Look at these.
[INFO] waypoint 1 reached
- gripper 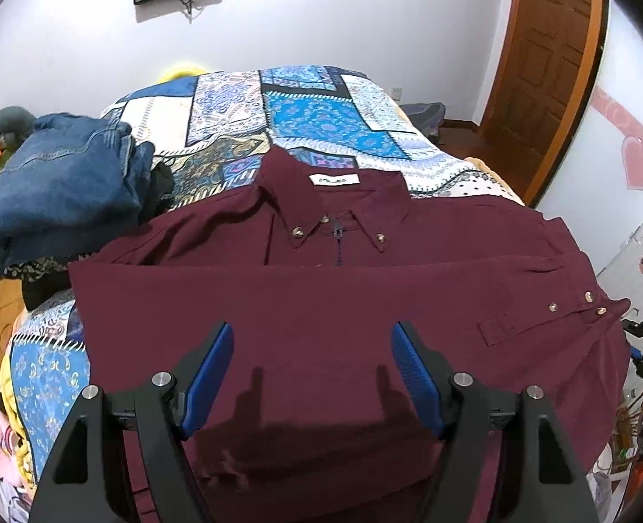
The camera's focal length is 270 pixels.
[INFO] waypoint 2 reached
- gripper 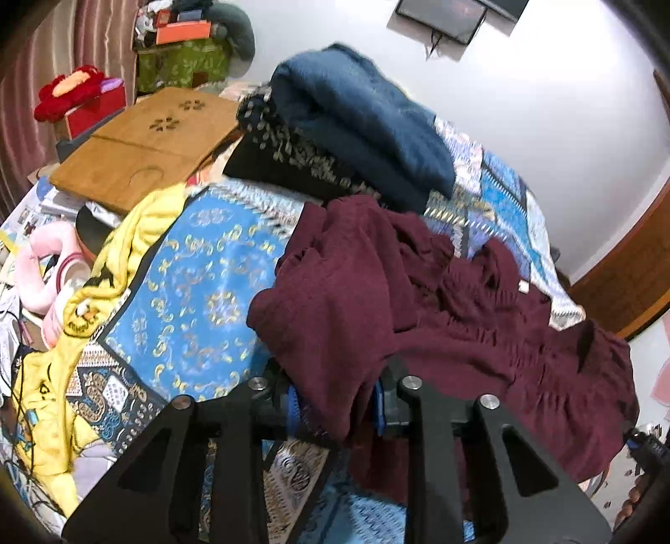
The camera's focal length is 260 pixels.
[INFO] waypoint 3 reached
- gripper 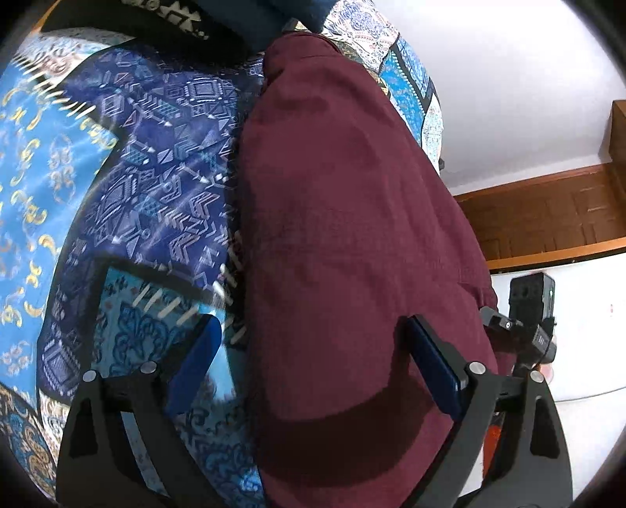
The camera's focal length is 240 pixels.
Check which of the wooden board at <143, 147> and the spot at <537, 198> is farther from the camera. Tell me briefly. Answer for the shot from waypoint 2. That would be the spot at <537, 198>.
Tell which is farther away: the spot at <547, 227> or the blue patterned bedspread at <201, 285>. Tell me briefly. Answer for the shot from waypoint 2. The spot at <547, 227> is further away.
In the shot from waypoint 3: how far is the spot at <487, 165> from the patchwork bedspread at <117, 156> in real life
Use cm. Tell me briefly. I'd say 231.9 centimetres.
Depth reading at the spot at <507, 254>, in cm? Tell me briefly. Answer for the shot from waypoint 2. Looks like 26.8 centimetres.
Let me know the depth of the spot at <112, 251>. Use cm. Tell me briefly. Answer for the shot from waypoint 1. 20.8 centimetres or so.
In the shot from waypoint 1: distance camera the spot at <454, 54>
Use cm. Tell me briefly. Estimated at 126.5 centimetres.
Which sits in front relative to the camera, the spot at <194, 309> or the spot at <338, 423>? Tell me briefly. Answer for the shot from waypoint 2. The spot at <338, 423> is nearer the lens.
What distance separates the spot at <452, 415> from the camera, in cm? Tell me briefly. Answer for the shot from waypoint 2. I'd say 6.3 centimetres.
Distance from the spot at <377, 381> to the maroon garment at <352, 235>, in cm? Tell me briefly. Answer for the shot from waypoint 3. Roughly 6.5 centimetres.
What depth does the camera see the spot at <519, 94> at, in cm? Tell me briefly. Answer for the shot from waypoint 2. The depth is 88.3 centimetres.
